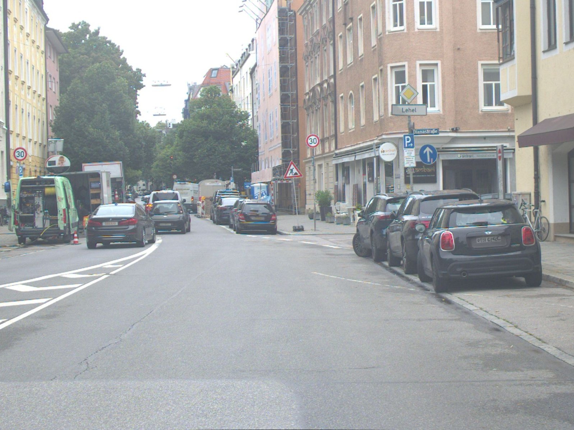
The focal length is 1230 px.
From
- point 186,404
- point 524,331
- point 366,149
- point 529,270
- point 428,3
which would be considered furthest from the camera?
point 366,149

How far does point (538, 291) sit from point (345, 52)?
5128 cm

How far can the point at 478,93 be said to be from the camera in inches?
2041

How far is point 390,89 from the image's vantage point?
5323 cm

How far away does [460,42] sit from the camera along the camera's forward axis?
51.5 m

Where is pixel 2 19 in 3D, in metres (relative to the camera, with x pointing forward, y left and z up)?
(64.99, 15.08, 10.32)

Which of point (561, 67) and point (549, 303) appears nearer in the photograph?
point (549, 303)

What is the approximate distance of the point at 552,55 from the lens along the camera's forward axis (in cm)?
3332

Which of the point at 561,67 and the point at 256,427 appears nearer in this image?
the point at 256,427

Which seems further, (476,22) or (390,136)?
(390,136)

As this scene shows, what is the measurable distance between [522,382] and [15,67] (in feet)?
221

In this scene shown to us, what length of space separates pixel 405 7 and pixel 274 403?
145 feet

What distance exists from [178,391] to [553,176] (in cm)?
2514

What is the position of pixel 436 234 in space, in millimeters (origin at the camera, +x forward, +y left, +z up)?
(21311, -2594, -332)

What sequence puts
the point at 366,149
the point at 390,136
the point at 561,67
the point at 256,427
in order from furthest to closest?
the point at 366,149 > the point at 390,136 > the point at 561,67 > the point at 256,427

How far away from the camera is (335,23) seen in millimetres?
74443

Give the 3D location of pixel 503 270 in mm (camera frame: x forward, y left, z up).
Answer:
(19075, -3362, -851)

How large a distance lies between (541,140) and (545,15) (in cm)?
395

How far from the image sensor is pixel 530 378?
10541 mm

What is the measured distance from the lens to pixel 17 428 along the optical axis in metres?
8.44

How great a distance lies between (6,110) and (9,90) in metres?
2.67

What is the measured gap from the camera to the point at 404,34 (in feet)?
170

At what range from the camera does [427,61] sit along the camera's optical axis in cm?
5118
